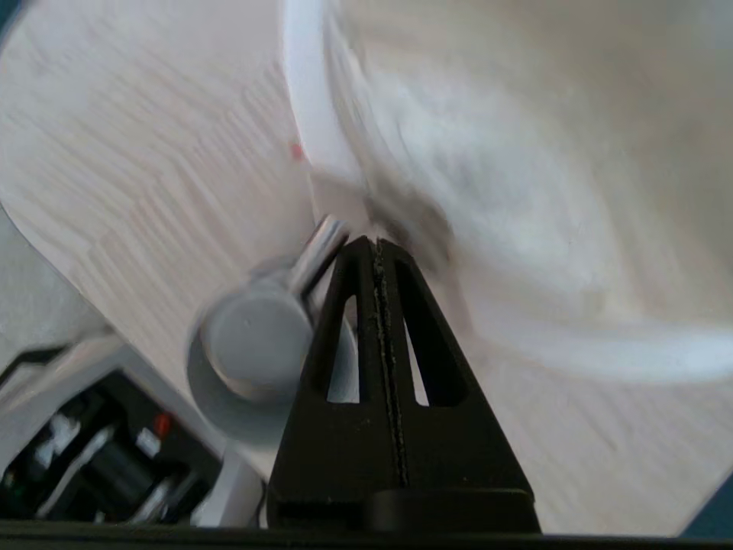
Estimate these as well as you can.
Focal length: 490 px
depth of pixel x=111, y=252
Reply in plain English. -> In camera coordinates, pixel x=111, y=252 has a depth of 14 inches.
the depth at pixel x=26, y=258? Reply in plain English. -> The distance between the lens and pixel x=26, y=258 is 46 inches.
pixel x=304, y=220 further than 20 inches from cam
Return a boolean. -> False
